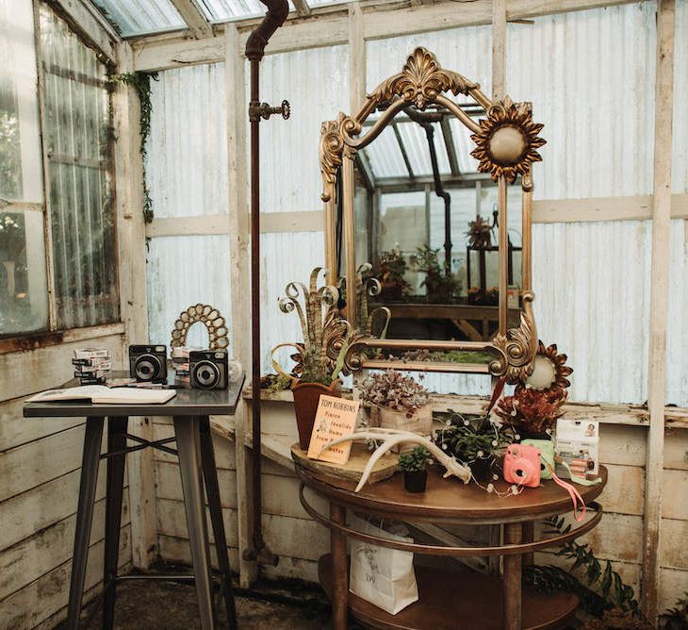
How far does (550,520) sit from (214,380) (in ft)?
4.51

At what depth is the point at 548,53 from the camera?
216 centimetres

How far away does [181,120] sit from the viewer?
271 cm

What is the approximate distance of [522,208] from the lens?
2.09 m

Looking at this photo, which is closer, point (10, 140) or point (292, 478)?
point (10, 140)

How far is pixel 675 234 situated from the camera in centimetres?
208

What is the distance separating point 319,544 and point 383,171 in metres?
1.65

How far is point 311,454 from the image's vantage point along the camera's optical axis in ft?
6.29

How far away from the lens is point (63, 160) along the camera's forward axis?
245 cm

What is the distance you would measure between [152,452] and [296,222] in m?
1.35

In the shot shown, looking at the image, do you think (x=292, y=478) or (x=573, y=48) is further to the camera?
(x=292, y=478)

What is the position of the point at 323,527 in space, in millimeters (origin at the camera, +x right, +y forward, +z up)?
(-90, 2582, -944)

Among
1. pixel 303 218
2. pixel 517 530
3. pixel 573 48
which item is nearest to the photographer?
pixel 517 530

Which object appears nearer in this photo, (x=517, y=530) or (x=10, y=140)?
(x=517, y=530)

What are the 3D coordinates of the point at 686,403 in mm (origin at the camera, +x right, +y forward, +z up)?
(1245, 2111, -320)

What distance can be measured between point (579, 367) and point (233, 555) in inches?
69.7

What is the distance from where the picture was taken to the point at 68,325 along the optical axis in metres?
2.48

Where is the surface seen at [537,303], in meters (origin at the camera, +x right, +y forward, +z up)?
(0.74, 2.22, 0.05)

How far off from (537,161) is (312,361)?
110 cm

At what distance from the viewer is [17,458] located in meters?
2.20

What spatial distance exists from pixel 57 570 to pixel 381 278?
176 centimetres

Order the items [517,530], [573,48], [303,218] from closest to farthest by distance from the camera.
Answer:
[517,530]
[573,48]
[303,218]

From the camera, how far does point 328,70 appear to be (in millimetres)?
2459
